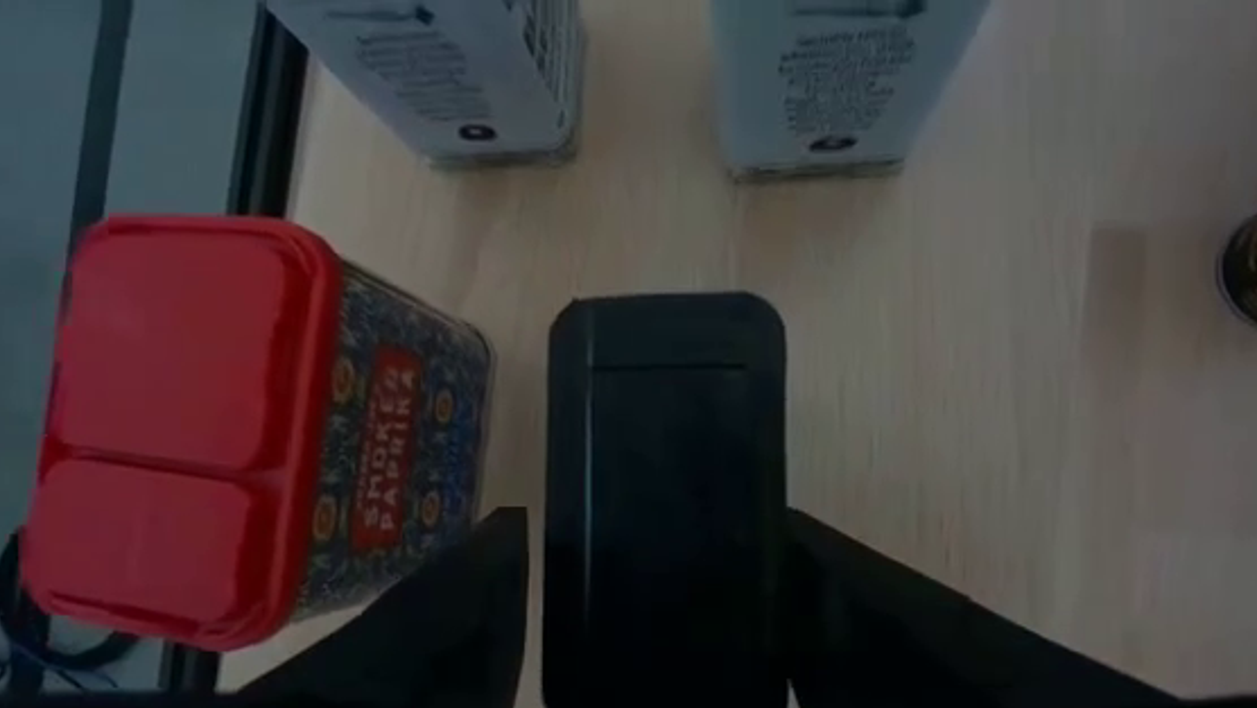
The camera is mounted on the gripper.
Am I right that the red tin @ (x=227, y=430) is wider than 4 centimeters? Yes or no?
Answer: Yes
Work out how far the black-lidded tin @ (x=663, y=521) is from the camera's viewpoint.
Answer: 8.9 centimeters
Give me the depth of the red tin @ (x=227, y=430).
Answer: 10.8 centimeters
